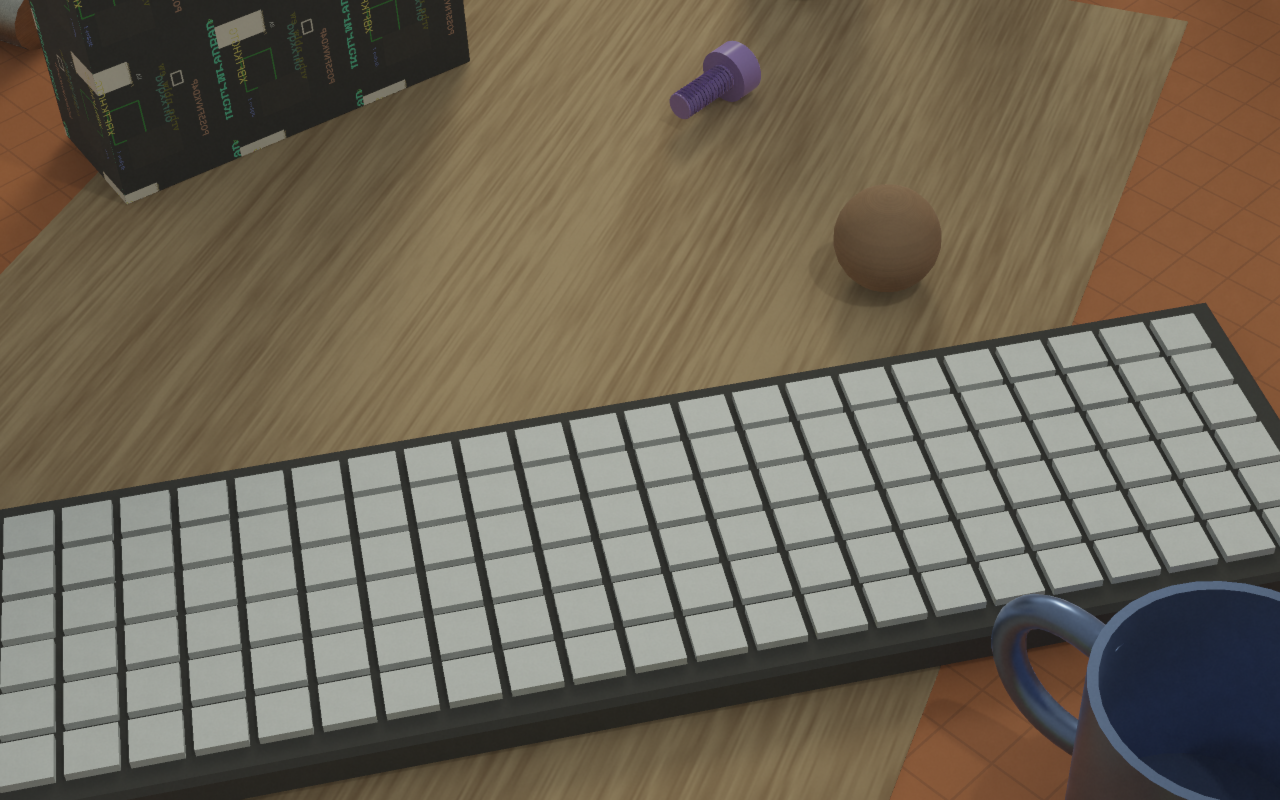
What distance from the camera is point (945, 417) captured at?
70.4cm

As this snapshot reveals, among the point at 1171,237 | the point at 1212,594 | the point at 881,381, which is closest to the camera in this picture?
the point at 1212,594

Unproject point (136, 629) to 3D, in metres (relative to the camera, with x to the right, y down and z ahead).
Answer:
(-0.157, 0.072, 0.649)

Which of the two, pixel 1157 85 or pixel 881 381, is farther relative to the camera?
pixel 1157 85

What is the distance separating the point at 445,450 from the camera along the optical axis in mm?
701

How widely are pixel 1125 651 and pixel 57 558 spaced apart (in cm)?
34.0

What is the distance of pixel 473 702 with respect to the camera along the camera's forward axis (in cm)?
62.5

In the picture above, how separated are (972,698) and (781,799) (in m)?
0.070

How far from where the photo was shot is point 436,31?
2.883ft

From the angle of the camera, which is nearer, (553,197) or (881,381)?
(881,381)

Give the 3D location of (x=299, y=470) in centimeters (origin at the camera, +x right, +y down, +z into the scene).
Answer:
(-11.4, 2.4, 69.7)

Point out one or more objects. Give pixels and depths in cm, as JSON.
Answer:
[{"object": "mug", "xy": [1159, 692], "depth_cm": 59.4}, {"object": "ball", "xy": [887, 238], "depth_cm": 75.0}]

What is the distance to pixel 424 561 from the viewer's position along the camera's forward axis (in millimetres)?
665

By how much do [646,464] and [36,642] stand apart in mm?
203

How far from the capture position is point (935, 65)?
88.4cm

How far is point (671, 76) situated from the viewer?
886mm

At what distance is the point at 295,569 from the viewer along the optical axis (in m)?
0.669

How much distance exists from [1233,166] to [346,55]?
36.1 centimetres
